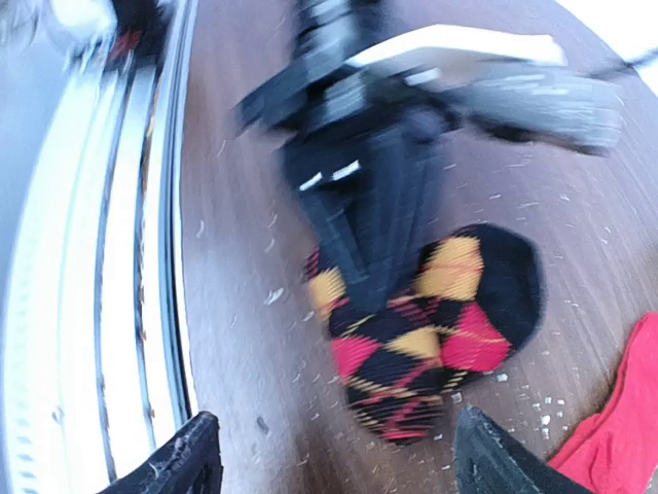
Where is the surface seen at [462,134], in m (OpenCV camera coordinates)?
(0.105, -0.090, 0.263)

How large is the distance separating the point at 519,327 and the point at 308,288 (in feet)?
0.389

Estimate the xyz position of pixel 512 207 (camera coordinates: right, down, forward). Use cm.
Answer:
(12.9, -2.7, 23.0)

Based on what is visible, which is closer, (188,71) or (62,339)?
(62,339)

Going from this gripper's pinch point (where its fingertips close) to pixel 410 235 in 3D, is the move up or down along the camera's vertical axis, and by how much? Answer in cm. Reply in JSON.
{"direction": "up", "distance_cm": 5.9}

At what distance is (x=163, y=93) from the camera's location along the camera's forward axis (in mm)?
280

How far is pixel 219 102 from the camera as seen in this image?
0.273 meters

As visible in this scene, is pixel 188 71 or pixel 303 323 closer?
pixel 303 323

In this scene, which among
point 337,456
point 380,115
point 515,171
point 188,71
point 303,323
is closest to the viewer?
point 380,115

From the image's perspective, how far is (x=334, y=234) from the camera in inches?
6.35

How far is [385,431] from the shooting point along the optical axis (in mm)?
133

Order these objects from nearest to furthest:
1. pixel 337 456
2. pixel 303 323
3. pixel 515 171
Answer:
pixel 337 456 < pixel 303 323 < pixel 515 171

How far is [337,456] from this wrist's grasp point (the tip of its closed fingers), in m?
0.078

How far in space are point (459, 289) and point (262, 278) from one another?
0.108 meters

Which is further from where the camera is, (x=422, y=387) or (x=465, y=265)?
(x=465, y=265)

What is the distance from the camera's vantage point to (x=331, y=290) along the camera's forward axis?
16.5cm

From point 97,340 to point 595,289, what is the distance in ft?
1.083

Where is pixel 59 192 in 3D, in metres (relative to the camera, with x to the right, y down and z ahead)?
(-0.223, -0.042, 0.221)

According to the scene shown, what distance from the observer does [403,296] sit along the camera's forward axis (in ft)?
0.500

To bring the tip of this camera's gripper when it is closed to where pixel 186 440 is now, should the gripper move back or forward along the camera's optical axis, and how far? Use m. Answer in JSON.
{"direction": "back", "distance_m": 0.019}

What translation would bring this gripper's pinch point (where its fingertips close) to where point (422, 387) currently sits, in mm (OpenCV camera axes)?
(34, 3, 39)

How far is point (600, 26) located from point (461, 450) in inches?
30.75

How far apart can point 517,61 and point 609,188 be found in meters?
0.246

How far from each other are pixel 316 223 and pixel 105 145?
0.216 meters

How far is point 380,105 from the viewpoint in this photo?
0.415 ft

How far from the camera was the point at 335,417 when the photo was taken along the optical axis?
0.530 feet

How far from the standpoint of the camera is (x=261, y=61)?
0.306 m
